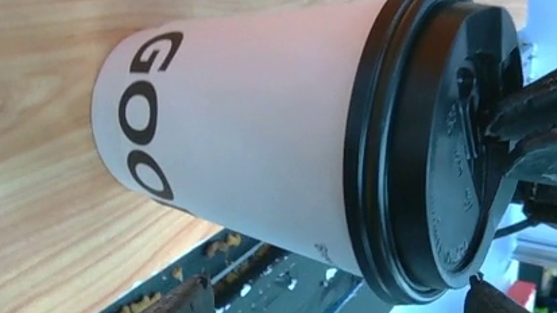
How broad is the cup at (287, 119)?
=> 71 mm
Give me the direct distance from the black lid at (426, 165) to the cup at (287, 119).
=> 38 mm
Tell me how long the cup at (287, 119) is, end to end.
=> 117 mm
